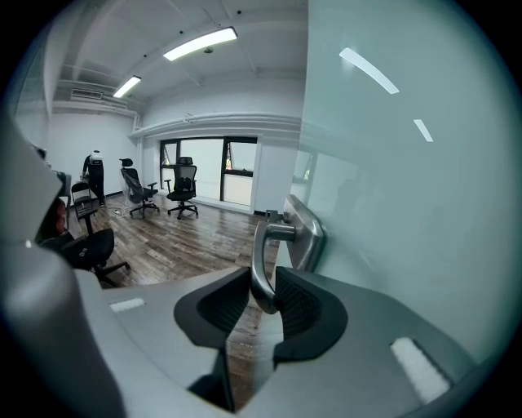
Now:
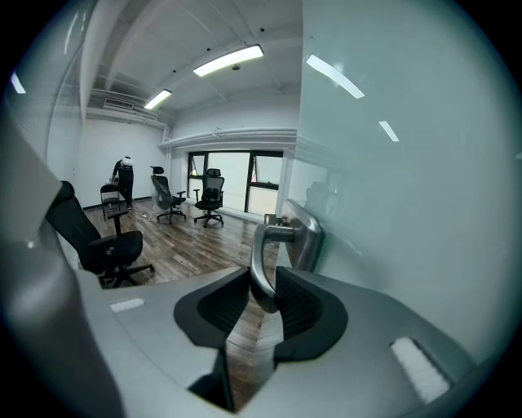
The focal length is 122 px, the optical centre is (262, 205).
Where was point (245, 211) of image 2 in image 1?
[221, 200]
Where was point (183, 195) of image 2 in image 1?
[155, 187]
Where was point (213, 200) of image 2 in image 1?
[186, 190]
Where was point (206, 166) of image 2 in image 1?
[179, 155]
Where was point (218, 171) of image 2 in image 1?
[190, 159]
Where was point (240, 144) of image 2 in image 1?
[213, 130]
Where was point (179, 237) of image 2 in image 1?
[152, 231]
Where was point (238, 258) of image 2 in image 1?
[212, 248]
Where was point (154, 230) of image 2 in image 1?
[127, 226]
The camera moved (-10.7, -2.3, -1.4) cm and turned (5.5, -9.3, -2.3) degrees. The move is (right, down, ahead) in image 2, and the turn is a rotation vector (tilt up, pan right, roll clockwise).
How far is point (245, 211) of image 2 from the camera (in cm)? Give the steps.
Match in image 1: (221, 200)
Lens distortion: small
With the camera's turn undone = (221, 200) rotated by (-5.5, 9.3, 2.3) degrees = (242, 211)
Disparity in x = 242 - 245 = -3 px, too small to triangulate
Depth ≈ 334.6 cm
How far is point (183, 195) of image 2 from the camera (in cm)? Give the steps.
Match in image 1: (155, 187)
Lens distortion: too large to triangulate
Depth ≈ 385.8 cm
